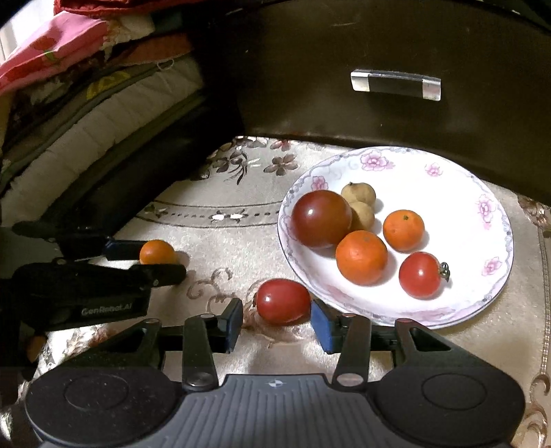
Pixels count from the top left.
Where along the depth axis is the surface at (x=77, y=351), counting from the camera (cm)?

16.5 centimeters

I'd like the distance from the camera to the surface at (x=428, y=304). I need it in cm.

13.5 centimeters

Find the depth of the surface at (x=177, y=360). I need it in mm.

144 millimeters

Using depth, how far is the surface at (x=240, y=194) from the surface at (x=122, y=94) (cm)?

20.9 centimeters

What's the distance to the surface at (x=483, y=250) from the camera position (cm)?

14.1 centimeters

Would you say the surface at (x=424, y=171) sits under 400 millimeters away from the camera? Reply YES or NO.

YES

